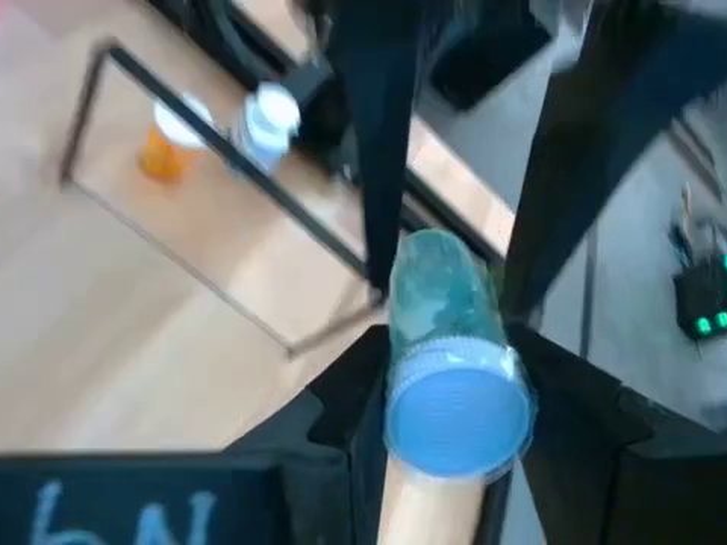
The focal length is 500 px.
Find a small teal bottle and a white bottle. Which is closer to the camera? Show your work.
Small teal bottle: at (459, 411), depth ≈ 8.5 cm
White bottle: at (268, 126), depth ≈ 42.6 cm
Comparison: 8.5 < 42.6
Closer to the camera: small teal bottle
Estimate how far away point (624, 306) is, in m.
2.439
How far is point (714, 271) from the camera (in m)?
2.709
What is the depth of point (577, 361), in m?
0.087
